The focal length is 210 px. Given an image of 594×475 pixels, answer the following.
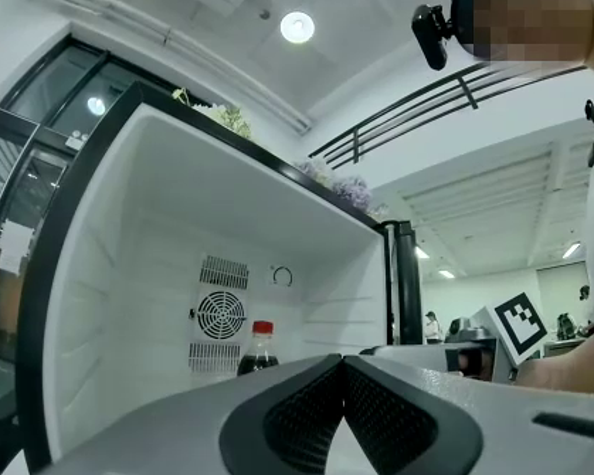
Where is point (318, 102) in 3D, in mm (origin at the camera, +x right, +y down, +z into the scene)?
(321, -2664, 3892)

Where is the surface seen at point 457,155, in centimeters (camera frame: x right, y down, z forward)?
(137.6, -77.5, 150.6)

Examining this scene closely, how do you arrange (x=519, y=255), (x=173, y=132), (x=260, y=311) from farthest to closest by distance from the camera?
(x=519, y=255)
(x=260, y=311)
(x=173, y=132)

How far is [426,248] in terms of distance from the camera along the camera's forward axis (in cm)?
362.6

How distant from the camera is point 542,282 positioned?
288.2cm

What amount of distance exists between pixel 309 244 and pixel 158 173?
0.26m

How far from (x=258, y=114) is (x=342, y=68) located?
1.70 metres

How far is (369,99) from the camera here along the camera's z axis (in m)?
3.02

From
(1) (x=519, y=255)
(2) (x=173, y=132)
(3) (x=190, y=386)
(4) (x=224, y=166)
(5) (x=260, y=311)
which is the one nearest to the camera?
(2) (x=173, y=132)

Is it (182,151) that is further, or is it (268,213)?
(268,213)

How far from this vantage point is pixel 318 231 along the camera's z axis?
34.4cm

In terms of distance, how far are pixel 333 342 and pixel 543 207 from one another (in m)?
3.71

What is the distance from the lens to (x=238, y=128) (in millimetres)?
249

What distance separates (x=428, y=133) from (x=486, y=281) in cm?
449.2

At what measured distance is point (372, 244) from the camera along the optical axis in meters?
0.36

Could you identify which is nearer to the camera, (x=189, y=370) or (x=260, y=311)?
(x=189, y=370)

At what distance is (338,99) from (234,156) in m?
4.33

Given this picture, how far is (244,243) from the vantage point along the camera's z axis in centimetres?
39.8

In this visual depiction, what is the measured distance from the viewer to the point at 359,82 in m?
3.27

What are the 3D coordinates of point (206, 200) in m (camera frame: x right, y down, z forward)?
(-0.118, -0.048, 0.279)

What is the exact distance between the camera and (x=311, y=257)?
0.43m

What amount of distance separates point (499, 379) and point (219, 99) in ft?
15.04

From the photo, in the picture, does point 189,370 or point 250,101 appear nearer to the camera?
point 189,370
